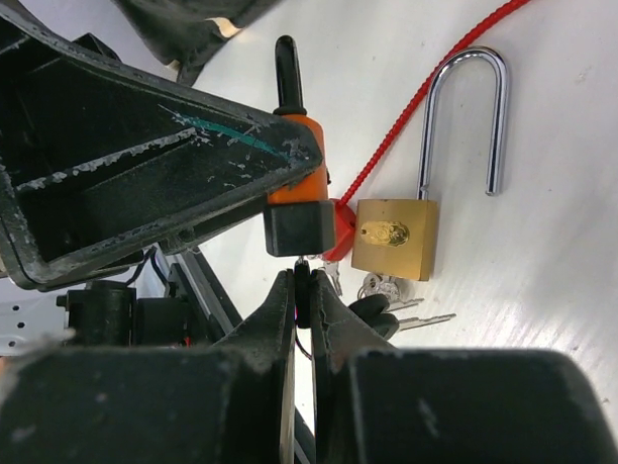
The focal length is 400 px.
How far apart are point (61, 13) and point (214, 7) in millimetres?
296

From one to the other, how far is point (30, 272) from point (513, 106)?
0.674 ft

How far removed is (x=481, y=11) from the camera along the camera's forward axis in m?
0.208

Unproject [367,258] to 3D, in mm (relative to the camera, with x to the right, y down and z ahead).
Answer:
(36, 16, 243)

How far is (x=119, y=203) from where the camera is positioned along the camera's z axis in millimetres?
110

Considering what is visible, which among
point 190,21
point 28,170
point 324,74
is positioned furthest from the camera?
point 190,21

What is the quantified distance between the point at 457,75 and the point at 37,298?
43.2cm

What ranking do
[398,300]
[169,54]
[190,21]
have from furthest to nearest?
[169,54]
[190,21]
[398,300]

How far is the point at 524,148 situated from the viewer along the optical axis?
0.605 feet

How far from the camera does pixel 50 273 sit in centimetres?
9.8

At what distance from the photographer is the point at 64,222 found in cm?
10.7

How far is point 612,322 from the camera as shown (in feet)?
0.497

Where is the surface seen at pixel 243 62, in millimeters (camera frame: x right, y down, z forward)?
(-75, -196, 452)

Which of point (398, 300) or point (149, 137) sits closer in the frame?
point (149, 137)

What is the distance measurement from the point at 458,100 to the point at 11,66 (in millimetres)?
199

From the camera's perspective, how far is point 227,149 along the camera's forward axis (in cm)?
11.0

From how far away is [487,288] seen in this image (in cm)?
19.4

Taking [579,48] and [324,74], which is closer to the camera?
[579,48]

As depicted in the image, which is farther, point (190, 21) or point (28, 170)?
point (190, 21)

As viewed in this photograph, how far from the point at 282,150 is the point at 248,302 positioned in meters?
0.311

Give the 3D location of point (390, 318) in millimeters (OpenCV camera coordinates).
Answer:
(31, 34, 152)

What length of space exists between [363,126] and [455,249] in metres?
0.115

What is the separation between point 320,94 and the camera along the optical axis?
323 millimetres
